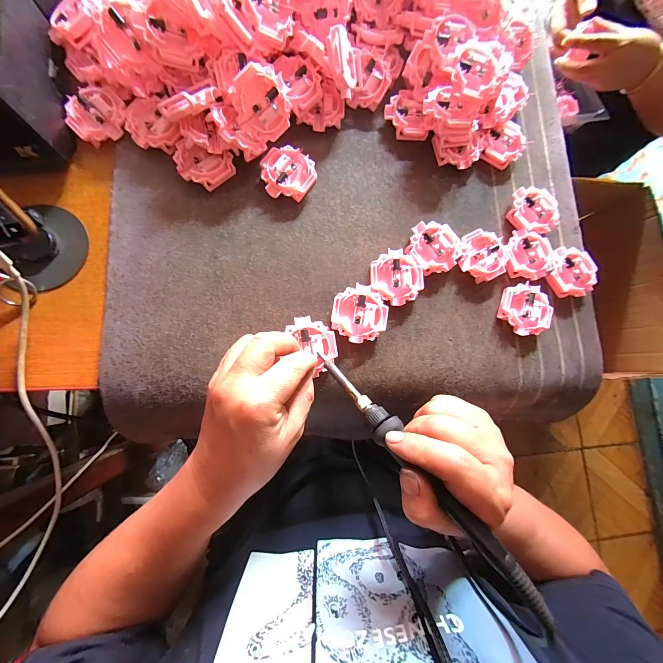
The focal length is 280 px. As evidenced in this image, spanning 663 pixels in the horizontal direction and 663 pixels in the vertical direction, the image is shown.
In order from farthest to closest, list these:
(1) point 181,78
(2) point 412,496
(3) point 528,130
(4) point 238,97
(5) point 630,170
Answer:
(5) point 630,170, (3) point 528,130, (1) point 181,78, (4) point 238,97, (2) point 412,496

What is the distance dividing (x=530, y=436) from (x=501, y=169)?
1014 millimetres

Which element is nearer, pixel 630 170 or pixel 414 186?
pixel 414 186

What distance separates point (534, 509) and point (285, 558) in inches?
9.90

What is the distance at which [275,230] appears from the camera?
0.28 m

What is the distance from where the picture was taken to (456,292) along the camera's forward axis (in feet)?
0.97

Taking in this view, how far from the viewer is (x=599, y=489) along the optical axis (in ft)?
3.30

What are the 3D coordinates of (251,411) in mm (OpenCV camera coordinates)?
(-52, 52, 181)

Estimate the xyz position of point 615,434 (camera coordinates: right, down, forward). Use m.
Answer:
(1.033, 0.376, 1.020)

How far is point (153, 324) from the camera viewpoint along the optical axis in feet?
0.83

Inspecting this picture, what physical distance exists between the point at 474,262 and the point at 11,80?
1.372 feet

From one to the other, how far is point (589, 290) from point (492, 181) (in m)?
0.16

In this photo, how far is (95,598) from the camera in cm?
21.2

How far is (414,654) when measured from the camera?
188 mm

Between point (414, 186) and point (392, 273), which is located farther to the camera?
point (414, 186)

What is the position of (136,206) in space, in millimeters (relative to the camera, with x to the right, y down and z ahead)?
(-187, -120, 269)

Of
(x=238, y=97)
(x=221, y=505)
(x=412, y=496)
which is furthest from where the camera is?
(x=238, y=97)

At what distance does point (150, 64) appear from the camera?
0.25 metres

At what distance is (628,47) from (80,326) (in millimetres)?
874

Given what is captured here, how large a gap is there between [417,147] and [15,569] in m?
1.01

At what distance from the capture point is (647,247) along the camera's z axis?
0.58 metres

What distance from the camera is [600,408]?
104.3 cm

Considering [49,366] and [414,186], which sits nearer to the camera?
[49,366]
